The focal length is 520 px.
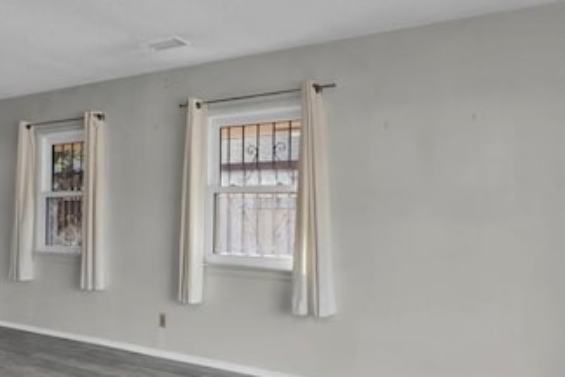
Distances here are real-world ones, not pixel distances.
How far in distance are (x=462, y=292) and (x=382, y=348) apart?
0.64 metres

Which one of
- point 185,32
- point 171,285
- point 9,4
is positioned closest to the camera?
point 9,4

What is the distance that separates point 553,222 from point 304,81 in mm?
1867

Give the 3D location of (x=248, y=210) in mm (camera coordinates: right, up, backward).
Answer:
(-288, -186, -4200)

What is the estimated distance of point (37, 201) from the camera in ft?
17.0

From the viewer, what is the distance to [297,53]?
4040 millimetres

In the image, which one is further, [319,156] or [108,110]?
[108,110]

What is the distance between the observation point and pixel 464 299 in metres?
3.37

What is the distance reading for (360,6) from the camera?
3.32 m

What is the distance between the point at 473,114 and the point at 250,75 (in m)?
1.66

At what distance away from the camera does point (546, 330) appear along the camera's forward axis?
316cm

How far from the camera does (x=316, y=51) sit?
3.98 metres

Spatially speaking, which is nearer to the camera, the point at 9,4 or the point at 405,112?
the point at 9,4

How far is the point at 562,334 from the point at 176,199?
2.90 meters

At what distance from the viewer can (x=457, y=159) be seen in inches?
137

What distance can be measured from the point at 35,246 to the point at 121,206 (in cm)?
128

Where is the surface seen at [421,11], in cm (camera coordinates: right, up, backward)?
(81, 105, -343)

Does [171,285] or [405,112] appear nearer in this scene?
[405,112]

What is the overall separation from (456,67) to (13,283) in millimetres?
4658

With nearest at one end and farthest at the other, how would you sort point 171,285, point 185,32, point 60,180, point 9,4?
point 9,4, point 185,32, point 171,285, point 60,180

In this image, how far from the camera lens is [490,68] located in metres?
3.45

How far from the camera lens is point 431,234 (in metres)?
3.49

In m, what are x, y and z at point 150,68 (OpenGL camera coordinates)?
(-1.15, 1.01, -4.53)
